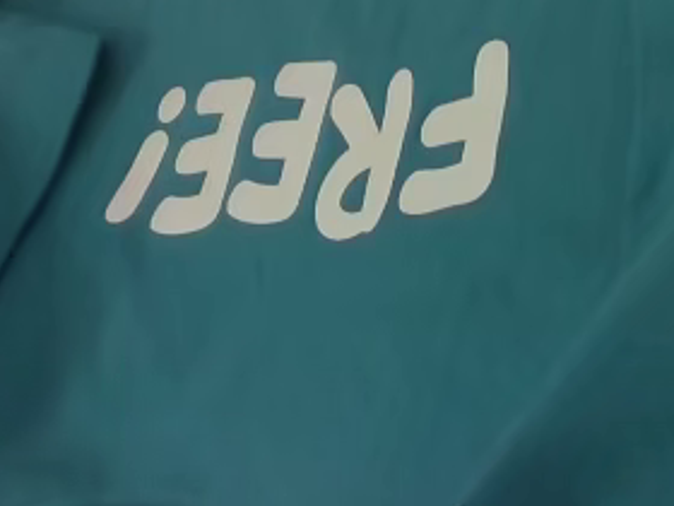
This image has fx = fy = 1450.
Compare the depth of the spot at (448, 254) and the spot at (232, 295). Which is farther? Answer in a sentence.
Out of the spot at (448, 254) and the spot at (232, 295), the one further from the camera is the spot at (232, 295).
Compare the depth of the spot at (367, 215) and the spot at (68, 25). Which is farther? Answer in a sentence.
Out of the spot at (367, 215) and the spot at (68, 25), the one further from the camera is the spot at (68, 25).
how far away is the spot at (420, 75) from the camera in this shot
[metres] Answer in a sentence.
Looking through the camera, the spot at (420, 75) is about 0.414 metres away.
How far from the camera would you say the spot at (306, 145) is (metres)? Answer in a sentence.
The spot at (306, 145) sits 0.440 metres from the camera.
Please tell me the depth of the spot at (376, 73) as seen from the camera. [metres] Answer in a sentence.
The camera's distance to the spot at (376, 73) comes out to 0.429 metres.
